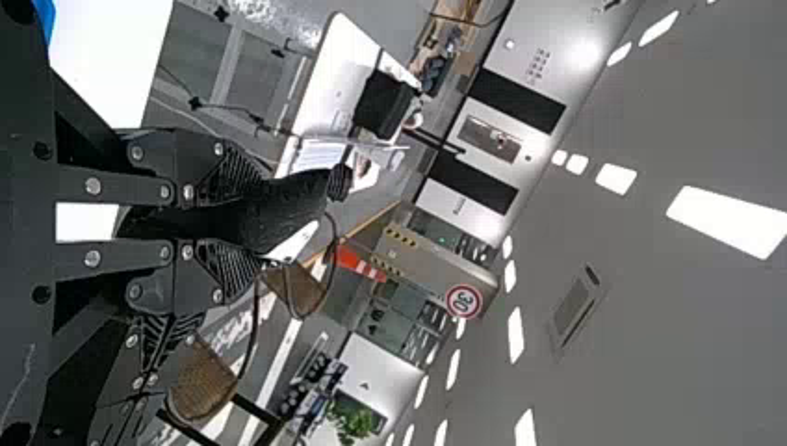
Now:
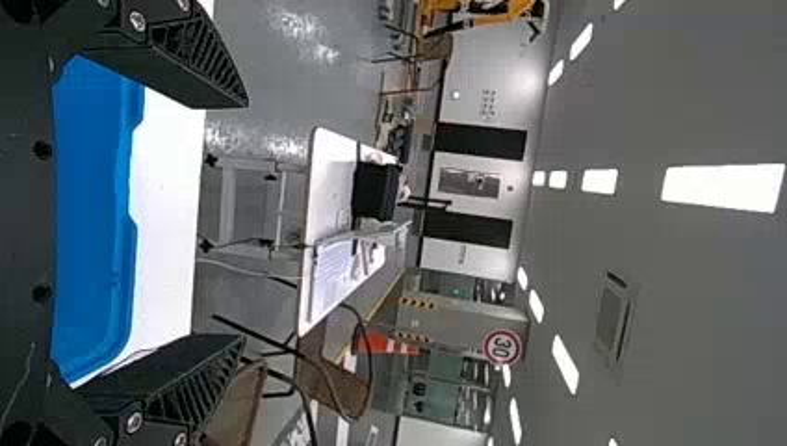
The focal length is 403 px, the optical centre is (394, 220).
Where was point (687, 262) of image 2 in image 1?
[663, 280]
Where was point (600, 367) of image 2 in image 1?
[545, 346]
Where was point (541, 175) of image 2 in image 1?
[562, 155]
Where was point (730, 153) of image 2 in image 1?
[752, 189]
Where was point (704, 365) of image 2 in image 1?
[636, 374]
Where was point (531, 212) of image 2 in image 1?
[539, 188]
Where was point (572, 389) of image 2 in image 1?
[513, 358]
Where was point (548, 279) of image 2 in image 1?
[530, 255]
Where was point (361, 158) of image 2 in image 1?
[379, 67]
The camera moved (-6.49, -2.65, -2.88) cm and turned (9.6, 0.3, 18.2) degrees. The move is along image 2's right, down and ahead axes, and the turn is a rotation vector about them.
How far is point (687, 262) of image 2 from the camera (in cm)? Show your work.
In image 1: (663, 280)
Lens distortion: small
With the camera's turn undone = (663, 280) rotated by (-9.6, -0.3, -18.2) degrees = (682, 260)
Disparity in x = 682 - 687 = -5 px, too small to triangulate
Estimated depth: about 278.7 cm
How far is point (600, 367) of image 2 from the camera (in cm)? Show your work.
In image 1: (545, 346)
Lens distortion: small
With the camera's turn undone = (545, 346) rotated by (-9.6, -0.3, -18.2) degrees = (596, 365)
Disparity in x = 596 - 600 = -4 px, too small to triangulate
Estimated depth: about 396.6 cm
